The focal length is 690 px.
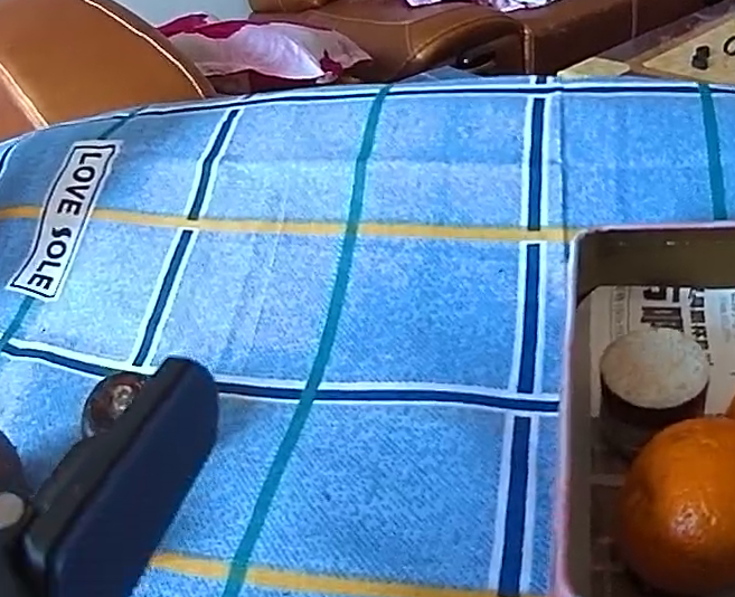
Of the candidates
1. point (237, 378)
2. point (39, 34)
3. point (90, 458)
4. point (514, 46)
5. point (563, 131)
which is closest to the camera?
point (90, 458)

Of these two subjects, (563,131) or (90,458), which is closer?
(90,458)

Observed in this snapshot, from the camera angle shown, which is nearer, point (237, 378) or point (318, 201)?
point (237, 378)

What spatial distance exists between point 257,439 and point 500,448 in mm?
84

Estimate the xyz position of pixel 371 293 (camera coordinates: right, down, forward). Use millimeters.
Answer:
(2, -2, 280)

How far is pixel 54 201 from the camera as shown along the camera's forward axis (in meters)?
0.339

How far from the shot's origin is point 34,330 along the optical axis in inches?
11.80

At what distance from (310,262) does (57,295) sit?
12.9 cm

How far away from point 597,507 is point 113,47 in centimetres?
103.7

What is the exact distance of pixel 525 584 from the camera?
177mm

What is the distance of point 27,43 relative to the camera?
3.205ft

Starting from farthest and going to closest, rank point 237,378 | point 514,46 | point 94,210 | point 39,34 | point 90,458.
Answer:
point 514,46 > point 39,34 > point 94,210 > point 237,378 > point 90,458

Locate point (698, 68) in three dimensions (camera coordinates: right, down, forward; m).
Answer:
(0.724, -0.495, 1.315)

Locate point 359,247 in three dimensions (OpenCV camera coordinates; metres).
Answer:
(-0.003, -0.021, 0.291)

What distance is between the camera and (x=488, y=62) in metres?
1.906

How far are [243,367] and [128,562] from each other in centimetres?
18.4

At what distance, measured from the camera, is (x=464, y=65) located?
1863mm

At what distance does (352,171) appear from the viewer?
305mm

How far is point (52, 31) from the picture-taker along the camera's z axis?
99.2cm

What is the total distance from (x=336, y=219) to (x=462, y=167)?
0.060 m

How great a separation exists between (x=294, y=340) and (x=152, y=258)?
0.085m

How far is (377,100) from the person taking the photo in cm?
32.4

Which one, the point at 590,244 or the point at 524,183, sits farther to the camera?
the point at 524,183
